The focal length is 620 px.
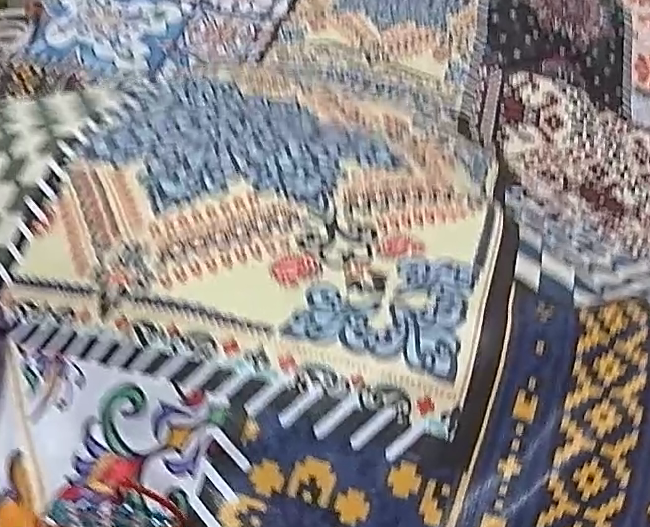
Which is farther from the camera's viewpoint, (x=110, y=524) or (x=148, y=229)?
(x=148, y=229)

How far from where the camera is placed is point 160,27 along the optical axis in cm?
52.9

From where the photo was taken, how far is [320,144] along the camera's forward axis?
25.5cm

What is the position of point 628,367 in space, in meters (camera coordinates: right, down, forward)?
(0.094, 0.026, 0.173)

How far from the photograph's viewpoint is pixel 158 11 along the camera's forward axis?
0.54 m

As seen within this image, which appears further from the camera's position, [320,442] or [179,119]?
[179,119]

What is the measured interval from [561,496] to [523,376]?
36 millimetres

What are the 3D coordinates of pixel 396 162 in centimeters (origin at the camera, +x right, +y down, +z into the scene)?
(3.1, -4.3, 25.9)

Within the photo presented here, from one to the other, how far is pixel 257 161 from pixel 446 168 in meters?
0.10

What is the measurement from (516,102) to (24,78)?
0.40m

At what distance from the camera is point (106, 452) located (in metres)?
0.17

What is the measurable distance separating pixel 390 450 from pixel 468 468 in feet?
0.07

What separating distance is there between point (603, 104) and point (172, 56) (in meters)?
0.37

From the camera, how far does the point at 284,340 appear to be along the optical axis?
0.18m

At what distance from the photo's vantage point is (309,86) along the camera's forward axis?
362mm

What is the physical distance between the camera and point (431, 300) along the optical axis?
18.8 centimetres

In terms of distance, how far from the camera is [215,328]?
182 millimetres

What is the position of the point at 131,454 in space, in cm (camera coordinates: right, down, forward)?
(-5.7, 5.6, 17.0)

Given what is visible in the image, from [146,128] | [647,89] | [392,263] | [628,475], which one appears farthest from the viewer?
[647,89]

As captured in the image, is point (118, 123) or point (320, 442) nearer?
point (320, 442)

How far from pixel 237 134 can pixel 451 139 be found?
14.2 centimetres

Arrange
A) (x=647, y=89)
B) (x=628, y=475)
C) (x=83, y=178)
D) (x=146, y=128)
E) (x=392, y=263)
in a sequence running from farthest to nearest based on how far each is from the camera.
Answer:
1. (x=647, y=89)
2. (x=146, y=128)
3. (x=83, y=178)
4. (x=392, y=263)
5. (x=628, y=475)

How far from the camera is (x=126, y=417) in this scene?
0.18m
